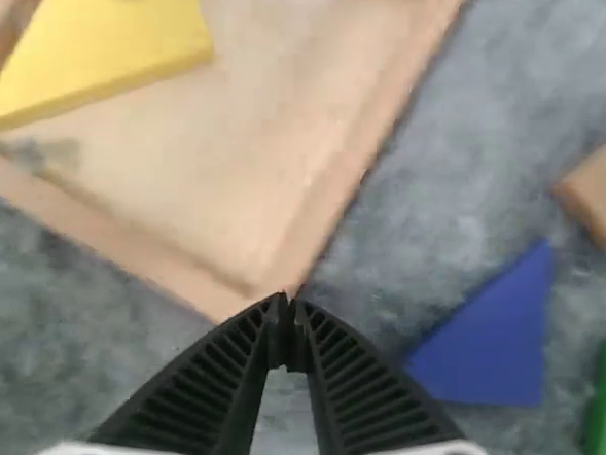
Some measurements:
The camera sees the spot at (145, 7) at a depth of 143 mm.
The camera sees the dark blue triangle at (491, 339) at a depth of 134 mm.
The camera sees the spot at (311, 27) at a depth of 145 mm.
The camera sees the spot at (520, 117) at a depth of 143 mm.
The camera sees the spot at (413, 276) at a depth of 140 mm.
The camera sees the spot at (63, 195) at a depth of 138 mm.
